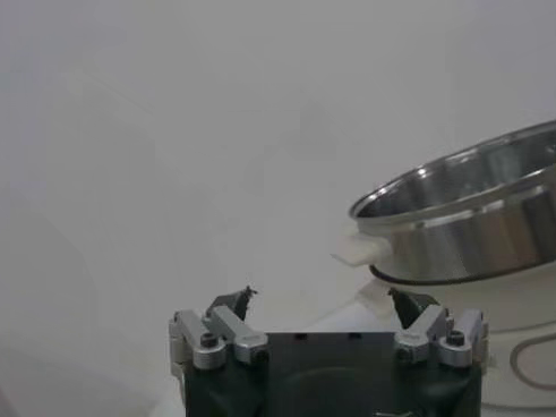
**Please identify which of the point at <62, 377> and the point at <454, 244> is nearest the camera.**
point at <454, 244>

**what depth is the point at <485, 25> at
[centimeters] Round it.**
73

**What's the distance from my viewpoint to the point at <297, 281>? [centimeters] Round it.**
72

